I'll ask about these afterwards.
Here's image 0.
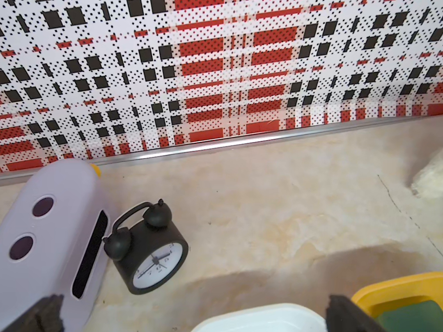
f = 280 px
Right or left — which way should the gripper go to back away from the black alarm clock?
right
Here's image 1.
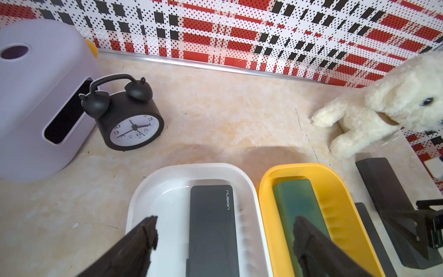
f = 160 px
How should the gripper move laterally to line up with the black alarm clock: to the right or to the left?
left
